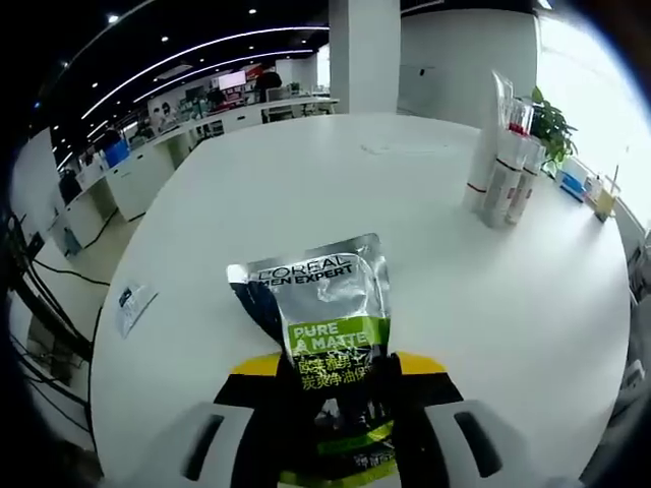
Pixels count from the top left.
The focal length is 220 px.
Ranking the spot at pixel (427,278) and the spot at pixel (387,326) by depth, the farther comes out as the spot at pixel (427,278).
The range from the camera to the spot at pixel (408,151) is 40.2 cm.
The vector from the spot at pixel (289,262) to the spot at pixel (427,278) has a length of 11.1 cm.
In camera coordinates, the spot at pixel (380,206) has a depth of 23.9 cm.
